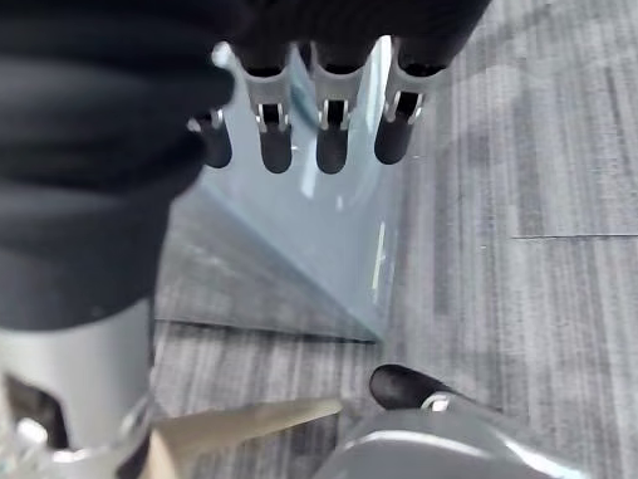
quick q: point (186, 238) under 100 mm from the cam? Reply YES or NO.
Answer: NO
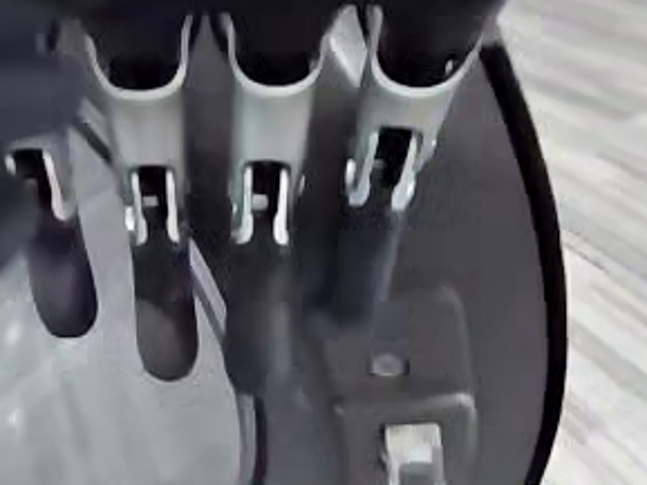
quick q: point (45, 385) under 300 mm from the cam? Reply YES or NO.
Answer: YES
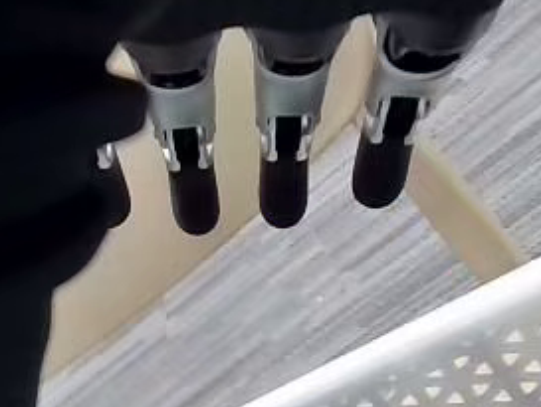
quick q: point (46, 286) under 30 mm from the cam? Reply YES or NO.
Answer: NO
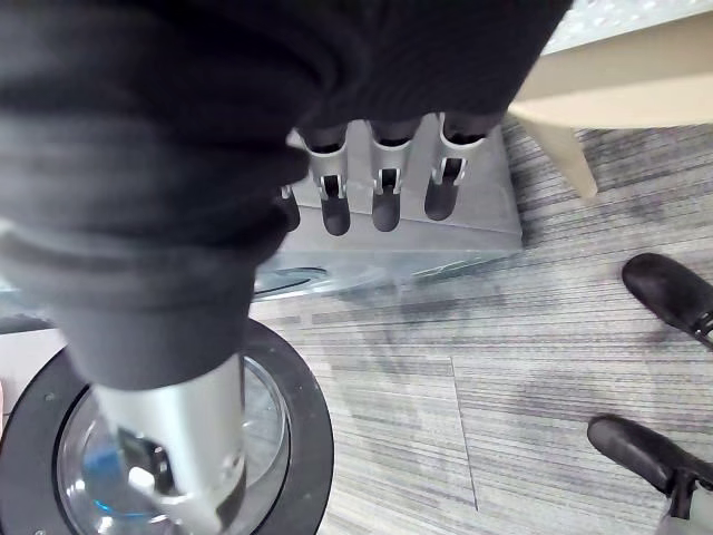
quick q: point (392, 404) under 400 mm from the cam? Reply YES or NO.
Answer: NO
